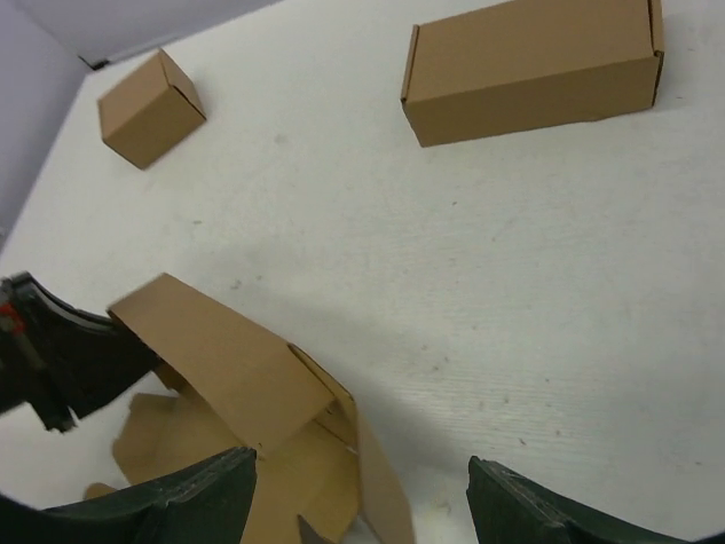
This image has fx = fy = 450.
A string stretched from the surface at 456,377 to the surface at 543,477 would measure 7.2 cm.
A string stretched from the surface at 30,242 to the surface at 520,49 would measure 58.4 cm.
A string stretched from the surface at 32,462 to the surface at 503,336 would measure 43.1 cm.
